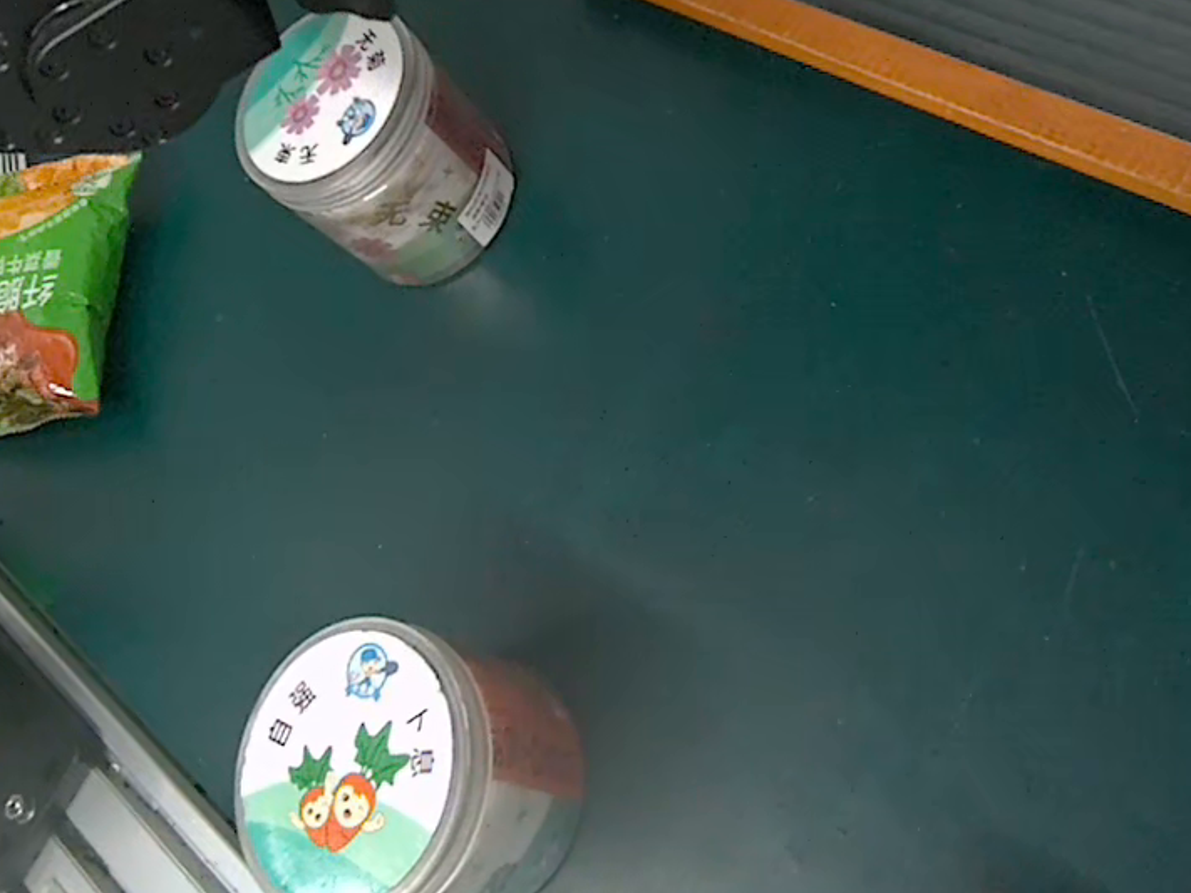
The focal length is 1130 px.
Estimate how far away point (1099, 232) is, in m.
0.411
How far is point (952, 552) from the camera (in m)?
0.388
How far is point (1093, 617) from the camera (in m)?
0.365
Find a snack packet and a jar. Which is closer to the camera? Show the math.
Snack packet: pixel (14, 297), depth ≈ 54.8 cm
Jar: pixel (360, 136), depth ≈ 43.4 cm
Compare the depths: 43.4 < 54.8
Closer to the camera: jar
